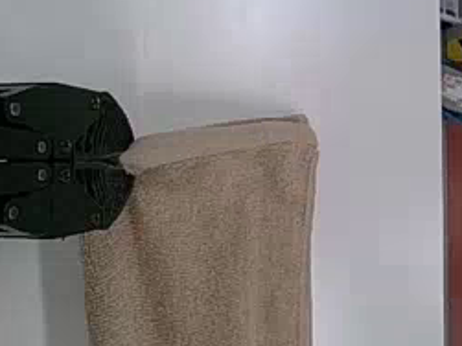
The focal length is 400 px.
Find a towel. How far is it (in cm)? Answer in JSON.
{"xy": [196, 265], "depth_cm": 24.9}
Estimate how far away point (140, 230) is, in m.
0.229
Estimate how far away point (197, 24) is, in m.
0.238
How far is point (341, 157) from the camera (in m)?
0.320
